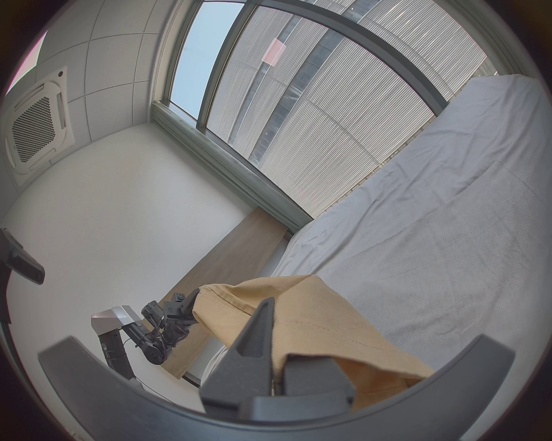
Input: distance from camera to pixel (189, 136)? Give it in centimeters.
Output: roughly 134.0 centimeters
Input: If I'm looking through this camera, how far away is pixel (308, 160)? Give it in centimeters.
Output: roughly 120.1 centimeters
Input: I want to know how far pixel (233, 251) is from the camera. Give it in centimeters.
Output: roughly 114.3 centimeters
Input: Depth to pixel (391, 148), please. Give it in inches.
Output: roughly 32.7 inches
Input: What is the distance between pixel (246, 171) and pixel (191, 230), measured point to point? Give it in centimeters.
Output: roughly 71.4 centimeters
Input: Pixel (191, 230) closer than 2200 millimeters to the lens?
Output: yes
